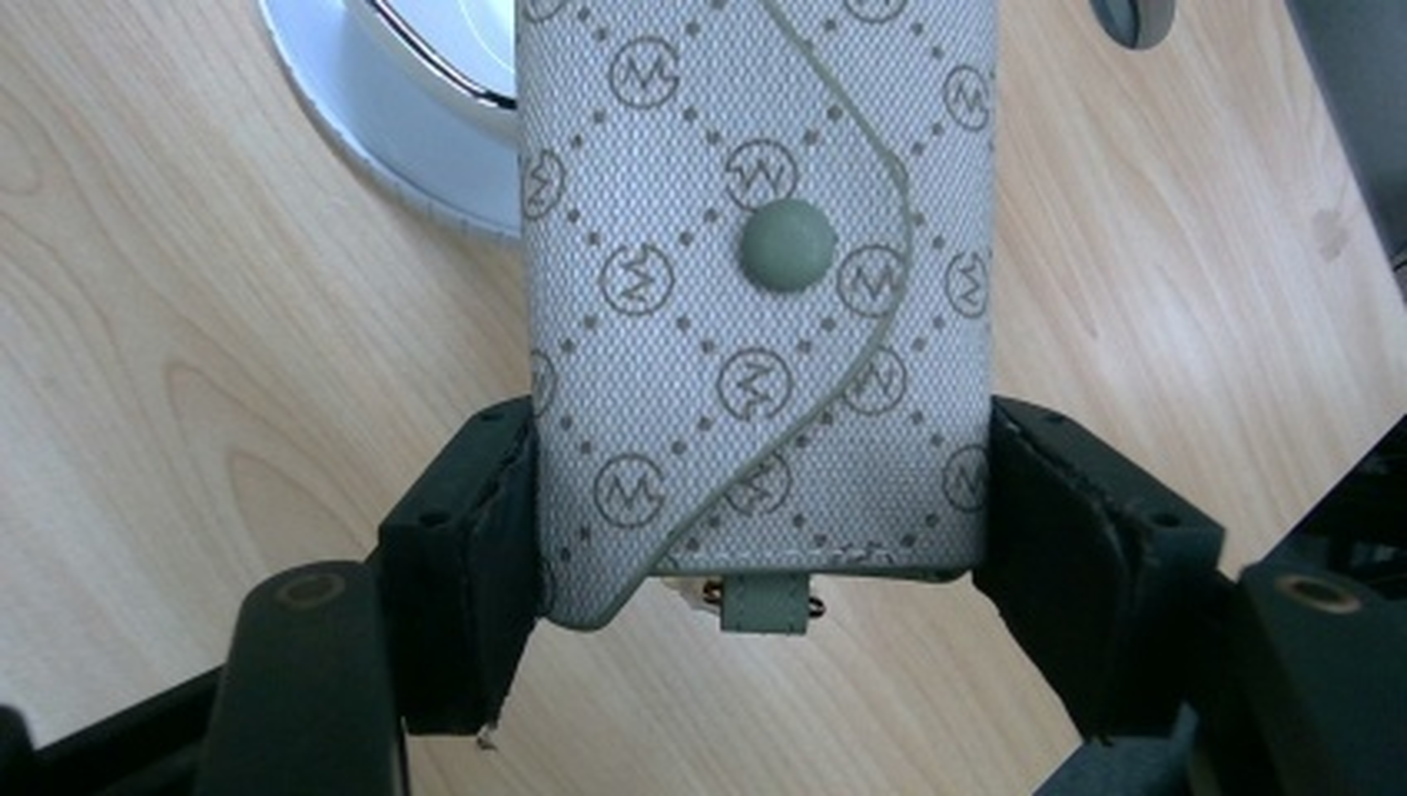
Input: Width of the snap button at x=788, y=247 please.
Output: Around 0.4 inches.
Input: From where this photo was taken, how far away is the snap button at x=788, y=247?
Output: Around 3.0 inches.
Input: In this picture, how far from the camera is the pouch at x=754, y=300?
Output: Around 3.2 inches.
